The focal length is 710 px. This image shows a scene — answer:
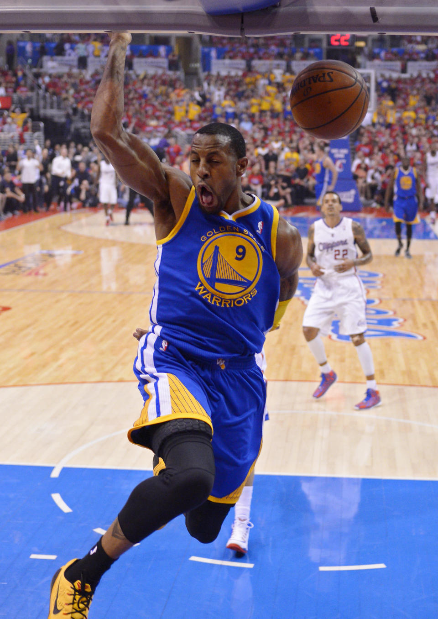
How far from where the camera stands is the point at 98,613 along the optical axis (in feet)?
11.2

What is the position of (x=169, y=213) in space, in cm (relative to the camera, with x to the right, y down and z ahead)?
(-20, -40, 293)

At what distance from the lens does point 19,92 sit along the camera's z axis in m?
23.8

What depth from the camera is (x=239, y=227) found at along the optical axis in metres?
2.96

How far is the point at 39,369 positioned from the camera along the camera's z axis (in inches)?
285

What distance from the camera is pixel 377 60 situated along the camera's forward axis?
26.2 m

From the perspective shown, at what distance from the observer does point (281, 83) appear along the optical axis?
25000 millimetres

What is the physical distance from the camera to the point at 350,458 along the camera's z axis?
206 inches

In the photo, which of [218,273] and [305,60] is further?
[305,60]

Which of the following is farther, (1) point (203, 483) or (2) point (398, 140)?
(2) point (398, 140)

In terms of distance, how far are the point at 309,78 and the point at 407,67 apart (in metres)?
23.8

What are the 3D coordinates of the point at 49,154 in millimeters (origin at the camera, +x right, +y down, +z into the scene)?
(-4955, -4541, 20719)

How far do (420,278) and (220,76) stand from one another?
650 inches

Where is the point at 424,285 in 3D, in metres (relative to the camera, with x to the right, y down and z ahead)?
(3.22, -0.38, 11.07)

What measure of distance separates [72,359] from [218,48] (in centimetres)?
2260

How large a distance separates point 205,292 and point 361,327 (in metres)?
3.75

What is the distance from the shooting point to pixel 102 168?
17.2 m

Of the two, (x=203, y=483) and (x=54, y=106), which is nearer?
(x=203, y=483)

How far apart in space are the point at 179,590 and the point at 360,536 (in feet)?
3.82

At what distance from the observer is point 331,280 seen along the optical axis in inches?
258

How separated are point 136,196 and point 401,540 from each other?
652 inches

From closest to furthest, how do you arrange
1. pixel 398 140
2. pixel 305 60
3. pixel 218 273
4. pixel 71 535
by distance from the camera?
pixel 218 273 < pixel 71 535 < pixel 398 140 < pixel 305 60

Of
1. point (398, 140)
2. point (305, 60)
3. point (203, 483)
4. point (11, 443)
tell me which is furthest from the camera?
point (305, 60)
